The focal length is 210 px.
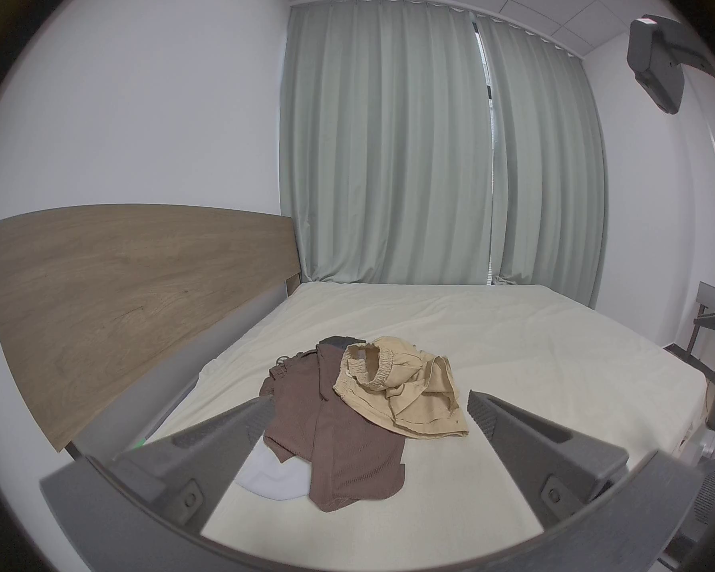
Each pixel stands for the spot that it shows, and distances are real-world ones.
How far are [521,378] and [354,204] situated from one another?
1315mm

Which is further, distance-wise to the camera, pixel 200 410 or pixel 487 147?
pixel 487 147

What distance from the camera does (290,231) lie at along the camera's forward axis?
135.2cm

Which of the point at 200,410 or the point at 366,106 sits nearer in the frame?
the point at 200,410

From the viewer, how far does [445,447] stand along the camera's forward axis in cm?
30.3

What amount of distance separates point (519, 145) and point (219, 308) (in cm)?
203.7

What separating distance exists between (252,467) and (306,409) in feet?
0.47

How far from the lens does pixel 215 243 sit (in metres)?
0.64

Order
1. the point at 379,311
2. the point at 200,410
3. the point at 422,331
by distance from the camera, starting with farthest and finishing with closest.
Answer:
the point at 379,311, the point at 422,331, the point at 200,410

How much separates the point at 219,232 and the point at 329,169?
92.5 centimetres

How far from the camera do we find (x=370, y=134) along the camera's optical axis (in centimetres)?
123.0

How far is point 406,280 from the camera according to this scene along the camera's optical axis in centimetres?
150.8

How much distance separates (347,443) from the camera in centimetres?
29.4

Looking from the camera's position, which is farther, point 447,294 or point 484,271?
point 484,271

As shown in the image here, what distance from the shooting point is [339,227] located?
1.41m

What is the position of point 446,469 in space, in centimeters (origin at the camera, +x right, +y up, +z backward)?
(15.1, -31.6, -26.0)

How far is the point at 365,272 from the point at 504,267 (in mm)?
1101

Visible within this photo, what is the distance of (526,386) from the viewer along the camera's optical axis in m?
0.41

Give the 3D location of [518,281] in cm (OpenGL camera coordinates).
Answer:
(129.4, 4.4, -139.7)

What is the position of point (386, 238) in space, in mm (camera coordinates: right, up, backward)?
(206, 340, -1444)

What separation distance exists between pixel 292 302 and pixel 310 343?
1.504 feet

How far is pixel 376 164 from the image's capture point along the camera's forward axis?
127.6cm

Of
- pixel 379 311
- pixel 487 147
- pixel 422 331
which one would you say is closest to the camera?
pixel 422 331
